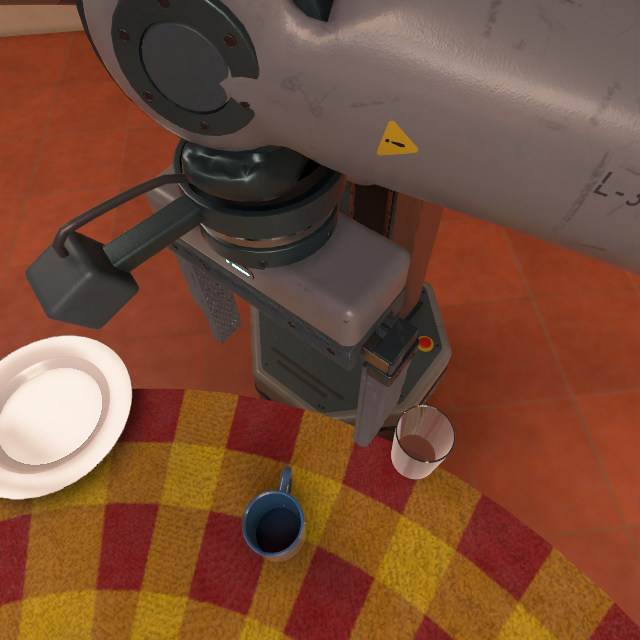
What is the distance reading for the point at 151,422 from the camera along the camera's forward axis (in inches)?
27.16

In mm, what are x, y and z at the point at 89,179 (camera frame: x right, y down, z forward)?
(-985, -601, 2079)

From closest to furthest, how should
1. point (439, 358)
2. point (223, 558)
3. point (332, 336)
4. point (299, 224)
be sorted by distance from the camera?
point (299, 224) → point (332, 336) → point (223, 558) → point (439, 358)

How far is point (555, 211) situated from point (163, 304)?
1.716m

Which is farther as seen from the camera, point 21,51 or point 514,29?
point 21,51

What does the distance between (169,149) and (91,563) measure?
1.936 metres

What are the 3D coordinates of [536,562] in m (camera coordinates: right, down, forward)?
(0.261, 0.293, 0.587)

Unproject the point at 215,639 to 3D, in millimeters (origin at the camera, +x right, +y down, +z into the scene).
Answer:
(-119, 364, 553)

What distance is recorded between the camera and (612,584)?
1.253 meters

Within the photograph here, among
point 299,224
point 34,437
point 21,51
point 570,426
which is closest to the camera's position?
point 299,224

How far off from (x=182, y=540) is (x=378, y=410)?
1.482 ft

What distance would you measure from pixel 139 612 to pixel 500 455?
1139 mm

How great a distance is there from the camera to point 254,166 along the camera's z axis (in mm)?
159

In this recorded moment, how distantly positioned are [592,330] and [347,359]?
5.530 feet

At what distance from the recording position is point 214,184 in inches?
6.38

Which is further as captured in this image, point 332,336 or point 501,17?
point 332,336

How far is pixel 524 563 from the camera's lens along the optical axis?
1.926 ft

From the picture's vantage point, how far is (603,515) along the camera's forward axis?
52.73 inches

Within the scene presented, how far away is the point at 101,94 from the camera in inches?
94.21

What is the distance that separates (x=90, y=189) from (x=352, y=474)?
188.4cm

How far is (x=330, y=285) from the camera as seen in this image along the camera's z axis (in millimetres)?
202

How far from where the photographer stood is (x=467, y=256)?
1.820 meters

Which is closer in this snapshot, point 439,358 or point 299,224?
point 299,224
